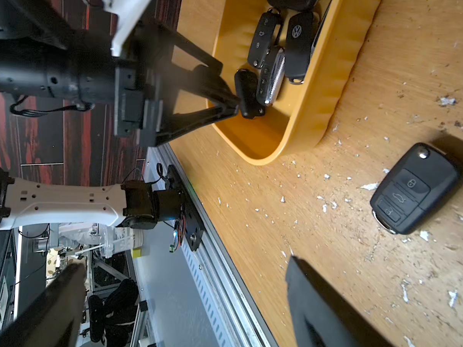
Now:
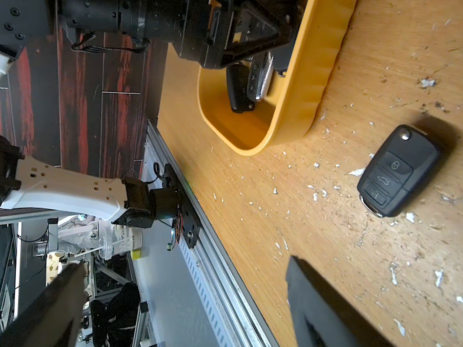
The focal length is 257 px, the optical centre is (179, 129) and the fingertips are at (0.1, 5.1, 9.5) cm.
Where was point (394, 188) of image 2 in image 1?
[409, 206]
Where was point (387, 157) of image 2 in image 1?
[403, 174]
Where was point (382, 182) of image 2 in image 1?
[397, 199]
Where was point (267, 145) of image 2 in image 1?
[278, 157]
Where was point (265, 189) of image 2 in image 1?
[272, 197]
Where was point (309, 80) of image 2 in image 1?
[323, 93]
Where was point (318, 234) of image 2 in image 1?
[327, 246]
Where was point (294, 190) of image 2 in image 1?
[302, 200]
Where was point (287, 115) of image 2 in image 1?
[300, 128]
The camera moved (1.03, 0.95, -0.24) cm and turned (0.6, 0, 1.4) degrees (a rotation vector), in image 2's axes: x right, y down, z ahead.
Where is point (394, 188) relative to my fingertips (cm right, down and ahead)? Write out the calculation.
In image 1: (409, 206)
Lens distortion: small
Corrected for the turn = (409, 206) rotated by (-0.6, 0, -1.4) degrees = (412, 203)
Disparity in x = 412 - 394 = 18 px
Pixels from centre = 412 - 179 = 233 px
Depth = (focal length · move right - pixels from centre · move ahead) / disparity = (257 · 1.03 - 233 · (-0.24)) / 18 = (264.71 - (-55.92)) / 18 = 320.63 / 18 = 17.8 cm
Right of the camera ≈ 14.9 cm
Down from the camera ≈ 3.8 cm
From the fingertips = (right, down, depth) - fingertips = (14.9, 3.8, 17.8) - (0.1, 5.1, 9.5) = (14.8, -1.3, 8.3) cm
Between the fingers? no
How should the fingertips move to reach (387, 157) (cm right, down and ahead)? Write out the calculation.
In image 1: (403, 174)
Lens distortion: small
Corrected for the turn = (403, 174) rotated by (-0.6, 0, -1.4) degrees = (404, 171)
Disparity in x = 404 - 387 = 17 px
Pixels from centre = 404 - 179 = 225 px
Depth = (focal length · move right - pixels from centre · move ahead) / disparity = (257 · 1.03 - 225 · (-0.24)) / 17 = (264.71 - (-54)) / 17 = 318.71 / 17 = 18.7 cm
Right of the camera ≈ 15.2 cm
Down from the camera ≈ 1.9 cm
From the fingertips = (right, down, depth) - fingertips = (15.2, 1.9, 18.7) - (0.1, 5.1, 9.5) = (15.1, -3.2, 9.2) cm
Between the fingers? no
